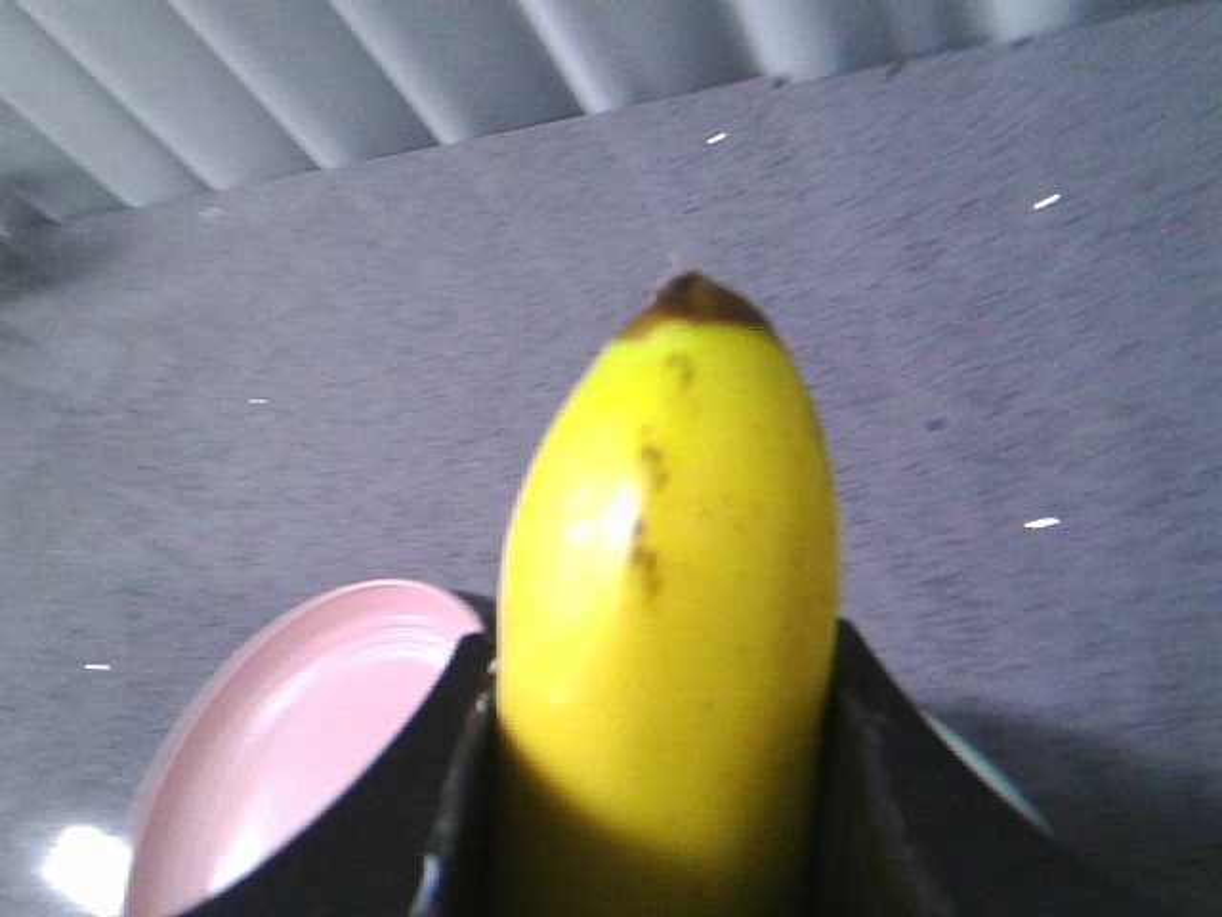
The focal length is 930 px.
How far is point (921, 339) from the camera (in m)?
0.401
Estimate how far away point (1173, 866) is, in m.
0.260
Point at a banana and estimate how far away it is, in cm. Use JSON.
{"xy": [669, 597], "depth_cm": 8.0}
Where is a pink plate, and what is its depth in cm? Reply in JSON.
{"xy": [291, 721], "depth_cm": 44.2}
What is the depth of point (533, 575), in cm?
8.7
